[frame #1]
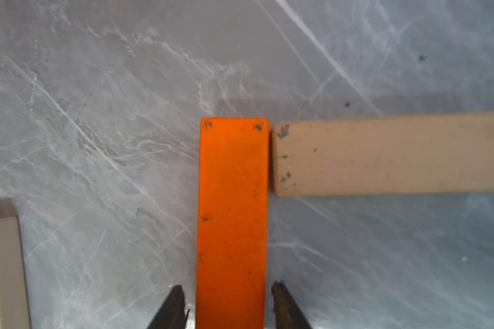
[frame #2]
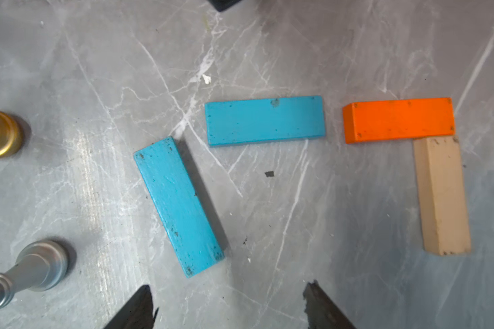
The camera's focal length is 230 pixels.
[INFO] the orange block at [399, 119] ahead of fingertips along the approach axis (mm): 116
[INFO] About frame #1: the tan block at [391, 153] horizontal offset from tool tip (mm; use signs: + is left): -64
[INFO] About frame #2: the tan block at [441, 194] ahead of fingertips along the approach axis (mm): 92
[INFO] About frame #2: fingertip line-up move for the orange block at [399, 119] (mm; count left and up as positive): (-133, 40)
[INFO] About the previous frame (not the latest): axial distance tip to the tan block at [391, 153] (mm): 21
